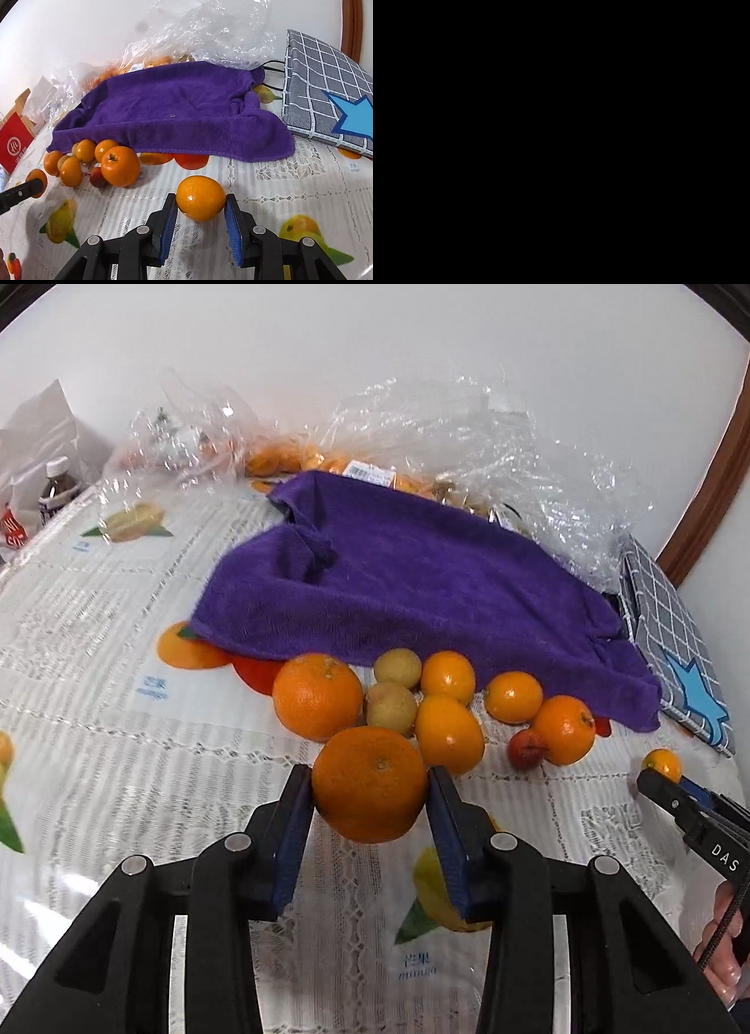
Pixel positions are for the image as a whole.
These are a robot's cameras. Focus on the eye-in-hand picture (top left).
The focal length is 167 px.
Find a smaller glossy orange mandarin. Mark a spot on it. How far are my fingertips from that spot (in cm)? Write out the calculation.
Where the fingertips would meet: pixel (202, 201), depth ≈ 12.9 cm
Smaller glossy orange mandarin: pixel (200, 198), depth ≈ 10.3 cm
Ahead = object depth − fingertip depth = 10.3 − 12.9 = -2.6 cm
Right of the fingertips ≈ -0.1 cm
Down from the fingertips ≈ -1.0 cm
Distance = √(ahead² + right² + down²) = √((-2.6)² + (-0.1)² + (-1.0)²) = 2.8 cm
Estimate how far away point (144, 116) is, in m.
0.24
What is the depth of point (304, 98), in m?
0.20
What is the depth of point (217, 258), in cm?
10.6
